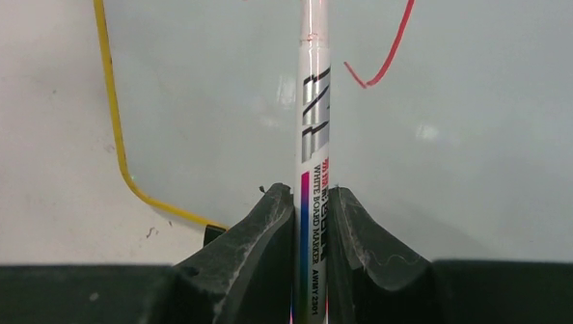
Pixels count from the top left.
(1) Say which is more distant from the camera: the point at (451,188) or the point at (534,50).
Solution: The point at (451,188).
(2) Let me know whether the point at (503,26) is farther from the camera than 40 centimetres. Return a boolean.
Solution: False
(3) Camera-to-point at (560,1) range in cm? A rough figure will do. Don't use digits.
Solution: Fourteen centimetres.
(4) Distance from the point at (60,237) to the point at (451,188) in cm? A rough figure will do. Don't use digits.
Solution: Twenty-nine centimetres.
(5) How much extra distance from the camera does the point at (60,237) have compared with the point at (41,275) in cm? A rough figure will do. Don't use digits.
Solution: Thirty centimetres.
